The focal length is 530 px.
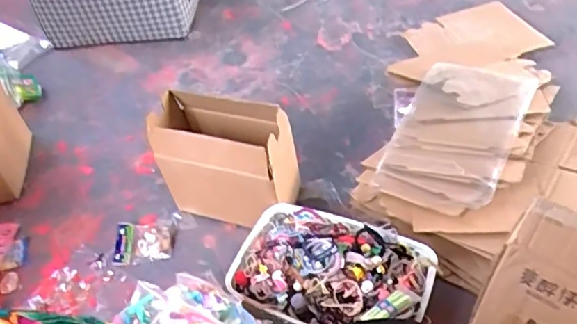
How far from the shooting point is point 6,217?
1.163 meters

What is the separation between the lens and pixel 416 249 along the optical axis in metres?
0.825

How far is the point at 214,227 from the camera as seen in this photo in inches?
40.90

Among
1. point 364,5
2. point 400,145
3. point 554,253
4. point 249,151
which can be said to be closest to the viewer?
point 554,253

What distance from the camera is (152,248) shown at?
101.0 centimetres

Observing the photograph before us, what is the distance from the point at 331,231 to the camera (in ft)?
2.743

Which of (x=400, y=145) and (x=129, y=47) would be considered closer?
(x=400, y=145)

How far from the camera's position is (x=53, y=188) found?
1255mm

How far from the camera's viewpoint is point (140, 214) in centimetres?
110.3

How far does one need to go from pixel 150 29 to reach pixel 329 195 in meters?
0.763

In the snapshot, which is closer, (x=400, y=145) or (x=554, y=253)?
(x=554, y=253)

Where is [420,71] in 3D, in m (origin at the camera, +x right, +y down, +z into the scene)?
(0.314, -0.215, 1.263)

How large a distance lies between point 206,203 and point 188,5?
26.46 inches

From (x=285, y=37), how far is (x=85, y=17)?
26.54 inches

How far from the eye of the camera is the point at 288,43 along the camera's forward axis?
139.8 centimetres

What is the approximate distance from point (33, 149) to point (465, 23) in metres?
1.130

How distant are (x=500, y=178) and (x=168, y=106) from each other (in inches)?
22.69

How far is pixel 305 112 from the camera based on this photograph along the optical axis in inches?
47.62

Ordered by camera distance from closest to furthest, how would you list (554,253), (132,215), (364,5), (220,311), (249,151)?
(554,253) < (220,311) < (249,151) < (132,215) < (364,5)

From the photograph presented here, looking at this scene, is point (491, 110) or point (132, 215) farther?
point (132, 215)

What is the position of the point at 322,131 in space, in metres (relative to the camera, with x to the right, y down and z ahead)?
(0.075, -0.066, 1.155)

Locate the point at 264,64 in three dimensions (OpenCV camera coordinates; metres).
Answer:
(-0.061, -0.249, 1.359)

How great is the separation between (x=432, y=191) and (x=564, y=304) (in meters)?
0.298
